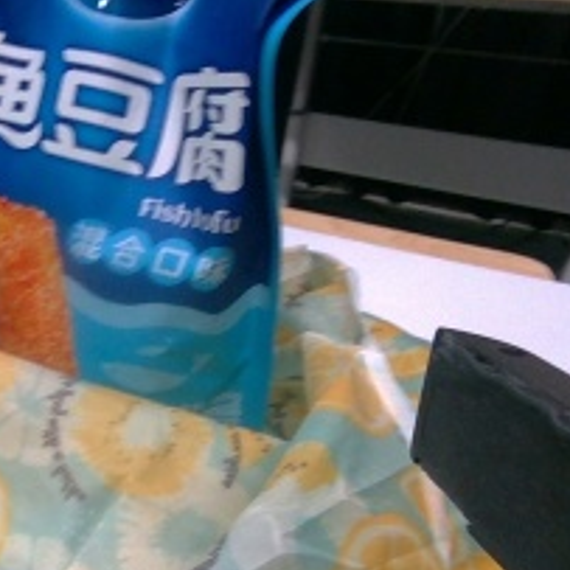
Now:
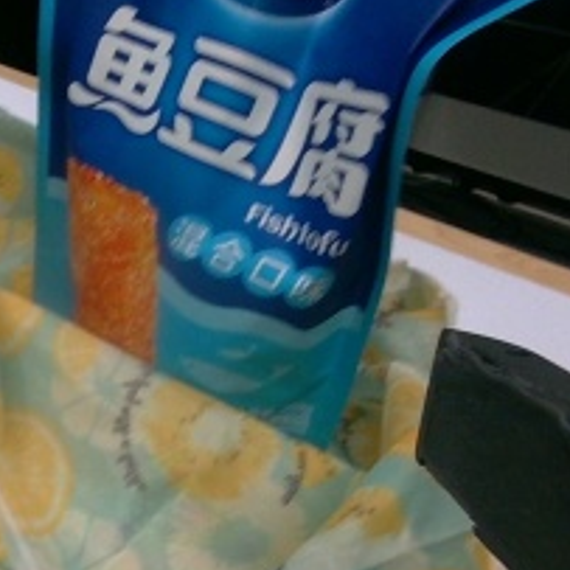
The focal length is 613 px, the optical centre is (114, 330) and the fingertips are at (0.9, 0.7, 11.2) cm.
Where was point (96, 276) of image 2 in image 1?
[6, 299]
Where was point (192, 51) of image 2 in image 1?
[62, 63]
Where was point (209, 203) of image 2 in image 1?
[102, 204]
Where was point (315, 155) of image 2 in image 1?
[194, 141]
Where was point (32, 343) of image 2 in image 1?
out of view
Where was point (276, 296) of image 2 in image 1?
[182, 282]
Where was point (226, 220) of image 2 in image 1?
[121, 218]
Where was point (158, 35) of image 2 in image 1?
[28, 53]
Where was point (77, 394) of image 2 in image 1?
[0, 415]
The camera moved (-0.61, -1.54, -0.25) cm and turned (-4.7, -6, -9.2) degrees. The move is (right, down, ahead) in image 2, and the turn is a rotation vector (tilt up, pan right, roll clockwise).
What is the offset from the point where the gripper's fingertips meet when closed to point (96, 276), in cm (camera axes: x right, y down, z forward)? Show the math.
In image 1: (6, 299)
Lens distortion: small
Corrected for the turn = (6, 299) rotated by (4.7, 6, 9.2) degrees = (81, 237)
Disparity in y = 237 - 276 = -39 px
Pixels from centre = 237 - 330 = -93 px
Depth = (focal length * move down - pixels from centre * move ahead) / disparity = (613 * (-1.54) - (-93) * (-0.25)) / (-39) = (-944.02 - 23.25) / (-39) = -967.27 / (-39) = 24.8 cm
Right of the camera = (x - centre x) * depth / focal length = (96 - 114) * 24.8 / 613 = -0.7 cm
Down from the camera = (y - centre y) * depth / focal length = (276 - 330) * 24.8 / 613 = -2.2 cm
Offset = (right, down, depth) - fingertips = (-0.7, -2.2, 24.8) - (0.9, 0.7, 11.2) = (-1.6, -2.9, 13.6) cm
Is that point where the fingertips would close? no
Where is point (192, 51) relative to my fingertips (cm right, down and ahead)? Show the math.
In image 1: (62, 63)
Lens distortion: small
Corrected for the turn = (62, 63) rotated by (4.7, 6, 9.2) degrees = (175, 1)
Disparity in y = 1 - 51 = -50 px
Pixels from centre = 1 - 330 = -329 px
Depth = (focal length * move down - pixels from centre * move ahead) / disparity = (613 * (-1.54) - (-329) * (-0.25)) / (-50) = (-944.02 - 82.25) / (-50) = -1026.27 / (-50) = 20.5 cm
Right of the camera = (x - centre x) * depth / focal length = (192 - 114) * 20.5 / 613 = 2.6 cm
Down from the camera = (y - centre y) * depth / focal length = (51 - 330) * 20.5 / 613 = -9.3 cm
Offset = (right, down, depth) - fingertips = (2.6, -9.3, 20.5) - (0.9, 0.7, 11.2) = (1.7, -10.0, 9.3) cm
Is that point where the fingertips would close? no
